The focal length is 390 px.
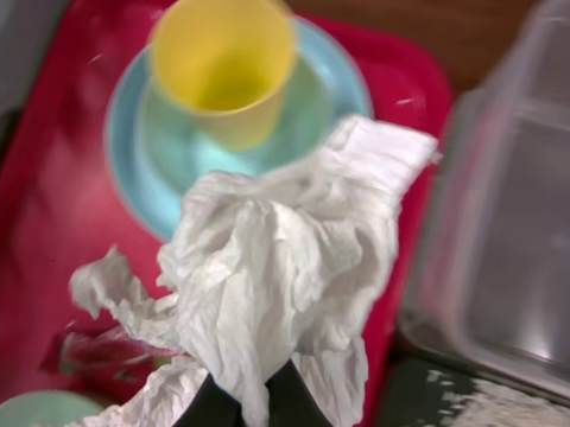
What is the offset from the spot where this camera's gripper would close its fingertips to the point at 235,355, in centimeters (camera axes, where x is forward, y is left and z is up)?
(-1.8, 0.2, 0.6)

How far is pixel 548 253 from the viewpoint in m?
0.273

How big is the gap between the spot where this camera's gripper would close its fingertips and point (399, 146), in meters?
0.096

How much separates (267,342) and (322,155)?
0.083m

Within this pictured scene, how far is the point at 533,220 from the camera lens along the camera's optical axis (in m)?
0.277

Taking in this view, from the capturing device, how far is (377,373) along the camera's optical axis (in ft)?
0.831

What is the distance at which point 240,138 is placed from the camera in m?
0.238

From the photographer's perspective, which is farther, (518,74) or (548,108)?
(548,108)

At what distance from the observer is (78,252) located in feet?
0.901

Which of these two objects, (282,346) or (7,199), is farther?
(7,199)

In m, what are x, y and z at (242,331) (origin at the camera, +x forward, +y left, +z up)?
(0.081, 0.009, -0.025)

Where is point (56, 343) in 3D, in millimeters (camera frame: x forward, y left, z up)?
(265, 166, -95)

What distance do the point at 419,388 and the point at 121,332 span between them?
0.684 feet

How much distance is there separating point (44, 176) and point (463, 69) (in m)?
0.329

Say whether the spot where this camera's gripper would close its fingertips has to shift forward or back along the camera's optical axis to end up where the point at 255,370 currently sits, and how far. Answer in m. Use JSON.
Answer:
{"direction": "back", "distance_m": 0.021}

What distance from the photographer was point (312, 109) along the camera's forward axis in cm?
27.8

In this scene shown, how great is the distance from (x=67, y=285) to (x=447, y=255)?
0.254 metres

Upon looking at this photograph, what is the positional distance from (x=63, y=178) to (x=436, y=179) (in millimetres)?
275

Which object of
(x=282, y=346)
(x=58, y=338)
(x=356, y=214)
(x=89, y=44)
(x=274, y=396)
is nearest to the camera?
(x=274, y=396)

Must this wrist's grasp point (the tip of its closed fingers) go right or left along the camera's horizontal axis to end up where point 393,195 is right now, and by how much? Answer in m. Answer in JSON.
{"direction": "right", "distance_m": 0.048}

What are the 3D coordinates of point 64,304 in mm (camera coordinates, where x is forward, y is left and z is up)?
(269, 162, -67)

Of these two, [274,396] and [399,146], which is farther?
[399,146]

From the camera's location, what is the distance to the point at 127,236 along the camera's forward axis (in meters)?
0.277

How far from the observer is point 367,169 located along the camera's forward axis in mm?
147

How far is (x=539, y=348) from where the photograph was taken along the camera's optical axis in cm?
26.0

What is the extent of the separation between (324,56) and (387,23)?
7.1cm

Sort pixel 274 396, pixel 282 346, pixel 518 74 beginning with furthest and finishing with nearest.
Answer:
pixel 518 74
pixel 282 346
pixel 274 396
